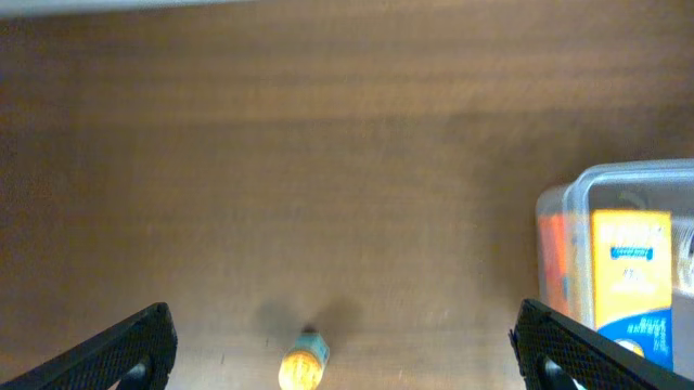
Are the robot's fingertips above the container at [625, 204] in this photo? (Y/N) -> N
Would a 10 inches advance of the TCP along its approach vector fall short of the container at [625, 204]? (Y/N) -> N
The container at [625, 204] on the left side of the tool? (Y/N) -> N
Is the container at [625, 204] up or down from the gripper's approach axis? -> down
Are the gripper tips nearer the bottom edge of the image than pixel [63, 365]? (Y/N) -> N
